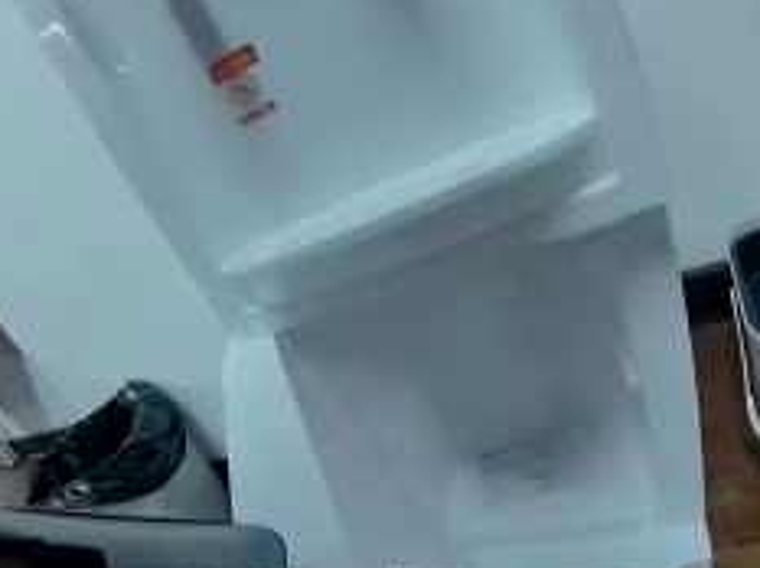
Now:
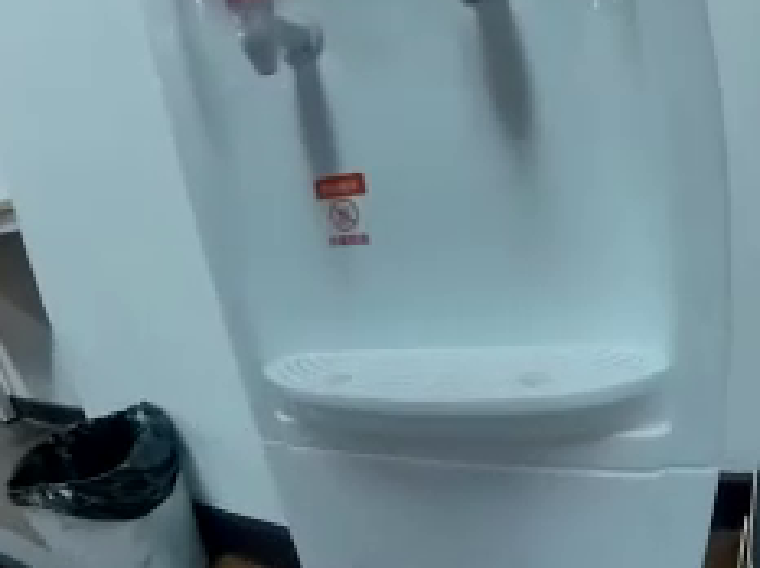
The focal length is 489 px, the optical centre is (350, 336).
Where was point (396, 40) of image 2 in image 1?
out of view
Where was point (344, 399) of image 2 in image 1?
[301, 258]
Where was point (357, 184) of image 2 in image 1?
[248, 56]
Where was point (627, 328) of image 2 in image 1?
[547, 102]
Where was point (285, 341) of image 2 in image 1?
[229, 233]
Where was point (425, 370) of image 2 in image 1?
[369, 206]
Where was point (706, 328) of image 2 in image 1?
[614, 69]
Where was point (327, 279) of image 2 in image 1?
[249, 157]
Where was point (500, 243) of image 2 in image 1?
[400, 62]
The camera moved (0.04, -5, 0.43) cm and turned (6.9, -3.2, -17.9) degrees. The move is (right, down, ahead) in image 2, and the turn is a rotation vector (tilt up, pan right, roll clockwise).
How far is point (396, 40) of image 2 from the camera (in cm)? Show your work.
Match in image 1: out of view, so can't triangulate
Estimated depth ≈ 23.3 cm
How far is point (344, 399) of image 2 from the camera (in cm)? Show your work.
Match in image 1: (301, 258)
Lens distortion: small
Corrected for the turn = (301, 258) rotated by (-6.9, 3.2, 17.9) degrees = (345, 310)
Disparity in y = 310 - 399 = -89 px
Pixels from centre = 310 - 336 = -26 px
Depth = (focal length * move down - pixels from centre * move ahead) / disparity = (489 * (-5) - (-26) * 0.43) / (-89) = (-2445 - (-11.18)) / (-89) = -2433.82 / (-89) = 27.3 cm
